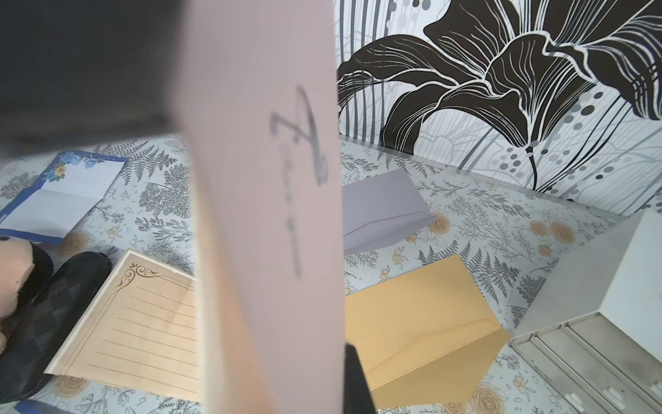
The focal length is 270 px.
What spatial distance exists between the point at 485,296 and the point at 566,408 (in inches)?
5.57

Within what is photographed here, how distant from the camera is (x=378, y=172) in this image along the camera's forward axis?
51.1 cm

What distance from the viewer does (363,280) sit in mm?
404

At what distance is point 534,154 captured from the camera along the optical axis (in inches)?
18.63

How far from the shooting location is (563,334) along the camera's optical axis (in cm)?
28.7

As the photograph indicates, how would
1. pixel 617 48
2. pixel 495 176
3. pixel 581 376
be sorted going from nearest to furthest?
pixel 581 376
pixel 617 48
pixel 495 176

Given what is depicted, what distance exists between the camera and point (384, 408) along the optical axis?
31.1 centimetres

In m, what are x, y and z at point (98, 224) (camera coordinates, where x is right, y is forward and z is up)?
(-0.365, 0.443, -0.025)

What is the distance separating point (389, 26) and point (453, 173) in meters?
0.27

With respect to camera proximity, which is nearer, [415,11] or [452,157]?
[415,11]

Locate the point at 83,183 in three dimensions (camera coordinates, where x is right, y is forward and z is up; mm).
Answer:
(-418, 477, 38)

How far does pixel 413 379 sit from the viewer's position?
334mm

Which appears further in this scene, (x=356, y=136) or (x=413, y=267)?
(x=356, y=136)

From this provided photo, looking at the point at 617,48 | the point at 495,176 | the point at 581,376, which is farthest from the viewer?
the point at 495,176

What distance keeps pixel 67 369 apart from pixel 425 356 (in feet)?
1.34

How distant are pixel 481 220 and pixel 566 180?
185 millimetres

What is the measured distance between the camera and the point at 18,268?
336 millimetres

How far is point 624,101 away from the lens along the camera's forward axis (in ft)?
1.22

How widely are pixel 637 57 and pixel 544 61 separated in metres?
0.10

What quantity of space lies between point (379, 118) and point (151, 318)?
1.547 ft

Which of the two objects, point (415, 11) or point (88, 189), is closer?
point (415, 11)

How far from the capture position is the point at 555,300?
0.33 meters

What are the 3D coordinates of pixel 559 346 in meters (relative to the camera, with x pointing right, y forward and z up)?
(0.259, 0.299, -0.147)
